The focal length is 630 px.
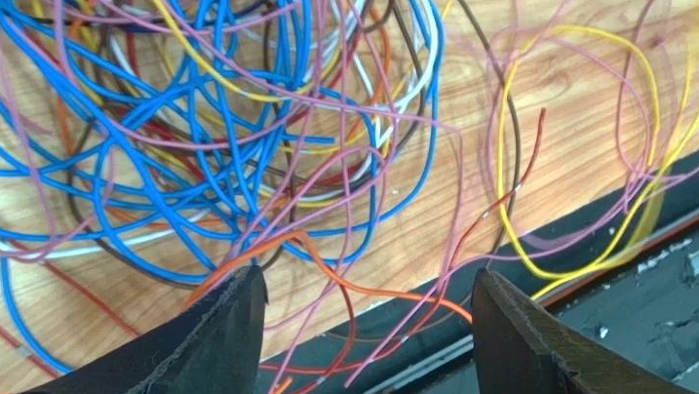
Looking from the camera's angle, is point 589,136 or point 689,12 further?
point 689,12

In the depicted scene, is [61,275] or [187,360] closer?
[187,360]

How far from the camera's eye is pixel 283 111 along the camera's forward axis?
19.0 cm

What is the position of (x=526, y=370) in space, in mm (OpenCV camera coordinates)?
(28, 27, 98)

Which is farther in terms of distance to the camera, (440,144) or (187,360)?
(440,144)

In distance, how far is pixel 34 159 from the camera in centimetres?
18.9

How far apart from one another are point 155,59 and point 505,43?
13.9cm

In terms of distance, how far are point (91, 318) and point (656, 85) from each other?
10.43 inches

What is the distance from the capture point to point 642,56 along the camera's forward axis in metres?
0.294

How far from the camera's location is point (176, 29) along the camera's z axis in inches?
6.59

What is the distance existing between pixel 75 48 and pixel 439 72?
13.2 centimetres

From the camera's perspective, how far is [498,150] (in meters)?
0.259

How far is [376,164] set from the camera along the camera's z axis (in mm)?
227

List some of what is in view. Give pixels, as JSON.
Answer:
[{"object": "cables", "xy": [177, 71]}]

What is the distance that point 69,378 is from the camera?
8.5 cm

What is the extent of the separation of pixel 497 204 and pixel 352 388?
94mm

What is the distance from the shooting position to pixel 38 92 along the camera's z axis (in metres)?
0.188

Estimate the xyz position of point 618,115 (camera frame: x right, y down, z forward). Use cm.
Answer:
(12.5, -3.8, 28.8)
